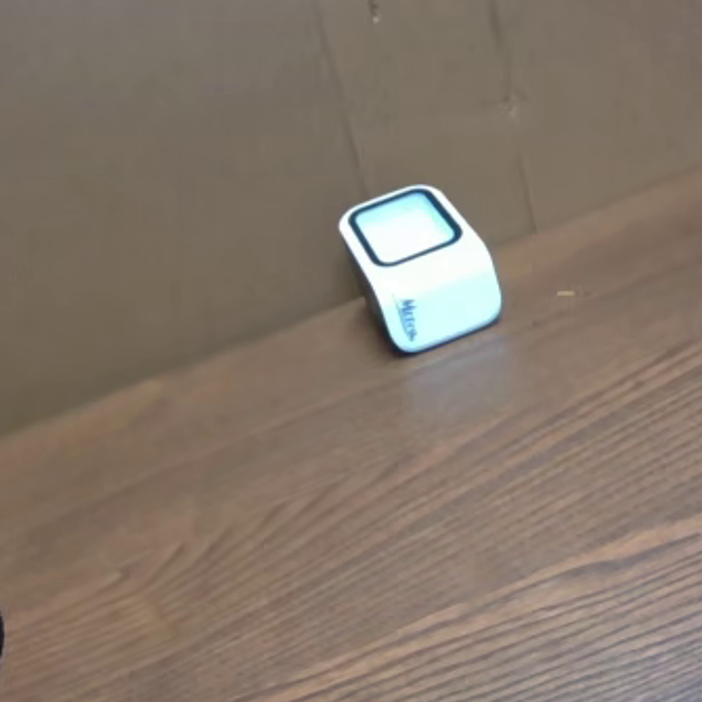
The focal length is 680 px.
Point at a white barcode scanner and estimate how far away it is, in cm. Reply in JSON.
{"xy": [418, 250], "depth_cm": 50.7}
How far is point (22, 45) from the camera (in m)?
0.502
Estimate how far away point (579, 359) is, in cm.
44.1
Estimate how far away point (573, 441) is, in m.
0.376
